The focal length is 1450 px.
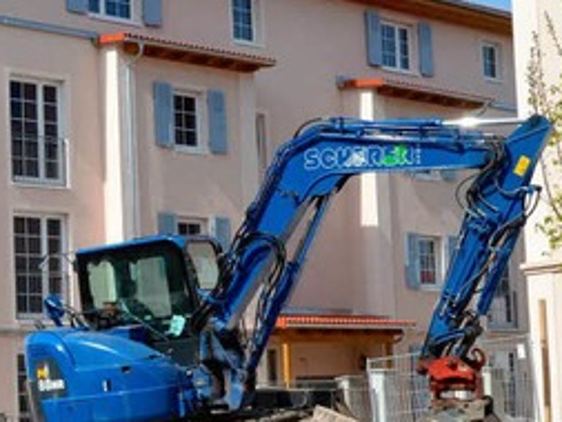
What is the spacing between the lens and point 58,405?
15.6 m

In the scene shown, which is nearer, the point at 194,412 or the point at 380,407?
the point at 194,412

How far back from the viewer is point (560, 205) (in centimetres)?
1861

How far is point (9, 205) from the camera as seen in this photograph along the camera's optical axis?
30190 millimetres

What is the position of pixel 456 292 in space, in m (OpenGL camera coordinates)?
(1.86, -0.87, -15.62)

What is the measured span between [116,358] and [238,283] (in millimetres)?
1857

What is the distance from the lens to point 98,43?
32.0m

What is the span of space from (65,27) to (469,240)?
17.8 metres

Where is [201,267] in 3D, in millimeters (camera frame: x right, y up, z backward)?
(-918, -650, -16699)

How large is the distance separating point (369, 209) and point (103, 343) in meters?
22.4

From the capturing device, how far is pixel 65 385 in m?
15.6

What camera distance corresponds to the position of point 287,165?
16.5m

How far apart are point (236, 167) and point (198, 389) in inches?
748

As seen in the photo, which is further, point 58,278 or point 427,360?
point 58,278

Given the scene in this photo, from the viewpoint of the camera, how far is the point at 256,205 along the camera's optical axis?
16602 mm

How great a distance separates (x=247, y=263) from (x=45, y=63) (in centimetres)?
1575

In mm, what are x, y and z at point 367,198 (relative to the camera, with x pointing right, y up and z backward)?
(2195, 300, -37525)

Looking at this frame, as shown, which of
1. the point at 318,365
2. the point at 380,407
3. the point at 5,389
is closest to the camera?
the point at 380,407

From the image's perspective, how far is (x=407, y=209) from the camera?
125 feet

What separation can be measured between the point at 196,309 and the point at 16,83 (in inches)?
616

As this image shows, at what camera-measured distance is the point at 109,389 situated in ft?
50.0

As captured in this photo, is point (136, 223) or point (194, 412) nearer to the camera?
point (194, 412)

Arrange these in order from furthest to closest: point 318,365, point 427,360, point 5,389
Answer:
1. point 318,365
2. point 5,389
3. point 427,360
